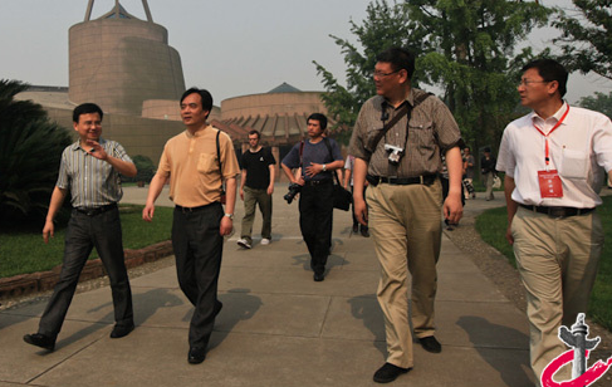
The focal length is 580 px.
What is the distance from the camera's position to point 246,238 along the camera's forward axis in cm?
889

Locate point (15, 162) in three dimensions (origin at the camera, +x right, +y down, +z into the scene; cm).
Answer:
(-463, -48, 881)

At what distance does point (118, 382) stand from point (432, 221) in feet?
7.10

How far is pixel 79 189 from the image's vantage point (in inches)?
167

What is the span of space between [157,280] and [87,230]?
248 centimetres

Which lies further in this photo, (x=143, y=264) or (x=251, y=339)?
(x=143, y=264)

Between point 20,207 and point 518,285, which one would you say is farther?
point 20,207

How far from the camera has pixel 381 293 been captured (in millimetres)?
3727

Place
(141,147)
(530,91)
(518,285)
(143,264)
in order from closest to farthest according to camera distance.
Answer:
(530,91), (518,285), (143,264), (141,147)

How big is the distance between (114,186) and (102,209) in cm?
21

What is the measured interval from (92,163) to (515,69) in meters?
23.9

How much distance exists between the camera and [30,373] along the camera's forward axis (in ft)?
11.8

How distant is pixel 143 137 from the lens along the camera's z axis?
4965cm

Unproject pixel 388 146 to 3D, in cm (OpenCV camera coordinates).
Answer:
(52, -31, 377)

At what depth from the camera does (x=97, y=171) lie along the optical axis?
4254mm

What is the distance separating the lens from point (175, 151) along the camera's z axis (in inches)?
167

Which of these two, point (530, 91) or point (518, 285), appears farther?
point (518, 285)

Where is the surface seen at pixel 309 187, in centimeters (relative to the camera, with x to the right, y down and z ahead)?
(3, -7, 669)

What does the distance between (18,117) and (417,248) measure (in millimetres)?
8271

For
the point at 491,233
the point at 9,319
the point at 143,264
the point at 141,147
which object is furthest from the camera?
the point at 141,147

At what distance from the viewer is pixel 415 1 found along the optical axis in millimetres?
27833

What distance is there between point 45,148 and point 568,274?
8.23 meters
